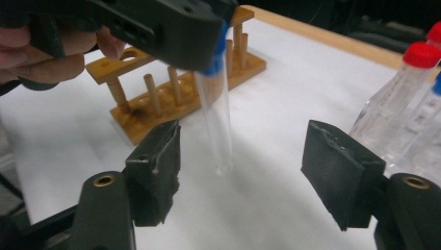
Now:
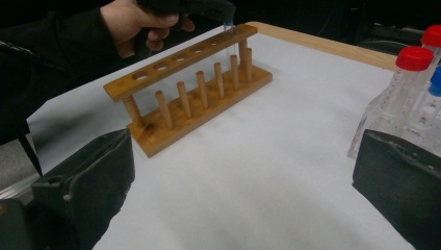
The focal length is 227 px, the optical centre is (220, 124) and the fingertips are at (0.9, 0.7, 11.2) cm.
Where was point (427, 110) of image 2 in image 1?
[426, 109]
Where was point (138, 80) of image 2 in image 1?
[125, 61]
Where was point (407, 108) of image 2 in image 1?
[405, 106]
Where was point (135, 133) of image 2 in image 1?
[120, 119]
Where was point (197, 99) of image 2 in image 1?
[187, 85]
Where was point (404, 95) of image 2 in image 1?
[405, 92]
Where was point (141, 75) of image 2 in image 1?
[128, 56]
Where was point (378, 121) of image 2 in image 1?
[375, 117]
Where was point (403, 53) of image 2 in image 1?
[411, 49]
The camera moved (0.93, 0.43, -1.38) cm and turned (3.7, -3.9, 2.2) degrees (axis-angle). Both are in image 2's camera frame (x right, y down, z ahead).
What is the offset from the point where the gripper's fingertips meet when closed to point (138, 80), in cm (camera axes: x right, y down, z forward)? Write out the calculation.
In image 1: (125, 61)
Lens distortion: small
Without the rotation = (125, 61) rotated by (-3.7, 3.9, -2.2) degrees = (142, 81)
Parallax in x = 142 - 138 = 4 px, too small to triangulate
Estimated depth ~ 27.3 cm
Right of the camera = (x - centre x) * depth / focal length = (138 - 220) * 27.3 / 227 = -9.9 cm
Down from the camera = (y - centre y) * depth / focal length = (80 - 124) * 27.3 / 227 = -5.3 cm
Offset = (right, down, depth) - fingertips = (-9.9, -5.3, 27.3) - (0.9, 0.7, 11.2) = (-10.8, -6.0, 16.1) cm
Would the fingertips close on that exact spot? no
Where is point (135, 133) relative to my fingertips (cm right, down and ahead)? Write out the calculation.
In image 1: (120, 119)
Lens distortion: small
Without the rotation = (120, 119) rotated by (-3.7, 3.9, -2.2) degrees = (138, 137)
Parallax in y = 137 - 133 = 4 px, too small to triangulate
Estimated depth ~ 30.9 cm
Right of the camera = (x - centre x) * depth / focal length = (135 - 220) * 30.9 / 227 = -11.6 cm
Down from the camera = (y - centre y) * depth / focal length = (133 - 124) * 30.9 / 227 = 1.2 cm
Offset = (right, down, depth) - fingertips = (-11.6, 1.2, 30.9) - (0.9, 0.7, 11.2) = (-12.5, 0.5, 19.7) cm
Would the fingertips close on that exact spot? no
